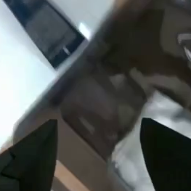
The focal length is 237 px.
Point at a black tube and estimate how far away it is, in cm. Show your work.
Location: (35, 16)
Edges: (22, 25), (47, 1)
Apparent size = √((47 - 22)² + (25 - 1)²) = 35 px
Real size ≈ 3.3 cm
Distance from the camera = focal length × real size / apparent size = 237 × 3.3 / 35 = 22.3 cm
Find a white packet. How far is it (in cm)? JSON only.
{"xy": [133, 169], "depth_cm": 19.5}
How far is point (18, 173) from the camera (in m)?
0.060
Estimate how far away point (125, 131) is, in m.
0.250
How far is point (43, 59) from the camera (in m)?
0.253
